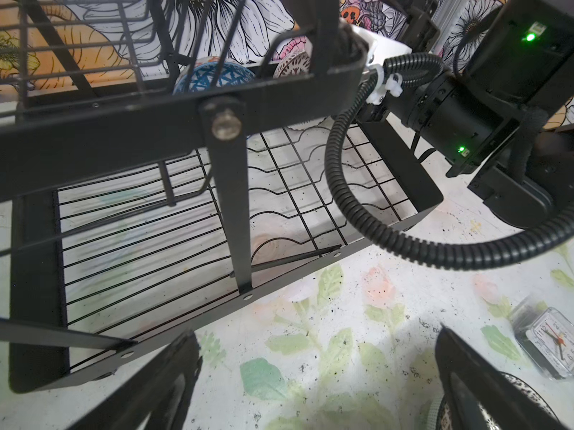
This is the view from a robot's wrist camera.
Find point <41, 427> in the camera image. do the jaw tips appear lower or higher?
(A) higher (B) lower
A
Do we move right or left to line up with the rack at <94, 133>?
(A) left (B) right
A
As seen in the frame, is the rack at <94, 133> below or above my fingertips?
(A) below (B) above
B
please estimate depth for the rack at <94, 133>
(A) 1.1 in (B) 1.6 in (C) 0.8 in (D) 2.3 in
D
